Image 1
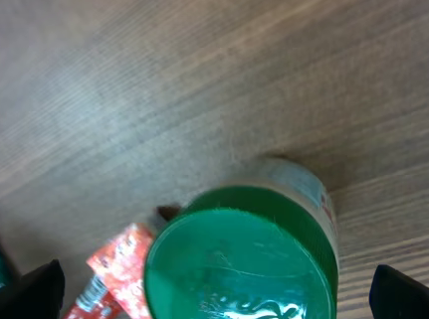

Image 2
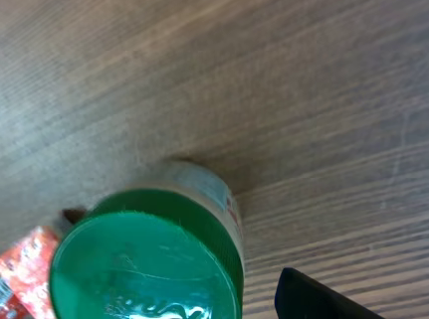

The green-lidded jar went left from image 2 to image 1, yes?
No
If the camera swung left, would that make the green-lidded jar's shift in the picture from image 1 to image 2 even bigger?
No
